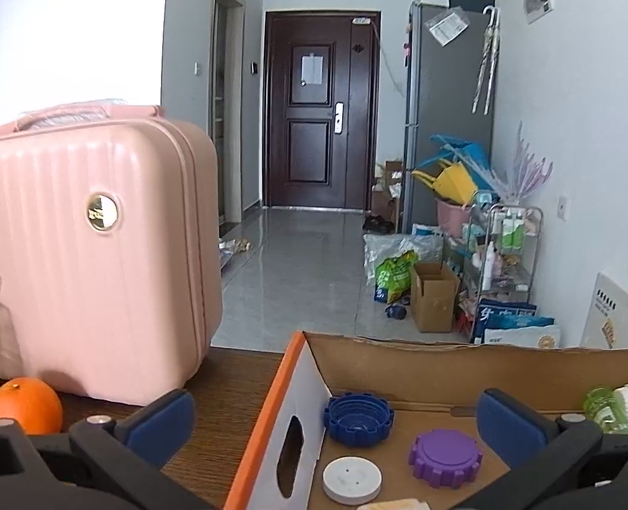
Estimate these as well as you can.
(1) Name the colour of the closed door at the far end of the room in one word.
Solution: Brown
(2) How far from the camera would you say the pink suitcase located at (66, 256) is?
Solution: roughly 11.7 in
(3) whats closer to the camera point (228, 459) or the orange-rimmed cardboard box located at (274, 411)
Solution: the orange-rimmed cardboard box located at (274, 411)
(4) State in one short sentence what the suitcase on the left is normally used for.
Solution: It is used for carrying clothes and belongings when travelling.
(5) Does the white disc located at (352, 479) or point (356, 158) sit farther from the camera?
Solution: point (356, 158)
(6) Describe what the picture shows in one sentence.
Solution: A gripper's view of a wooden surface with a pink suitcase, an orange fruit and an open cardboard box holding plastic lids, with a tiled room, a shelf cart and a dark door behind.
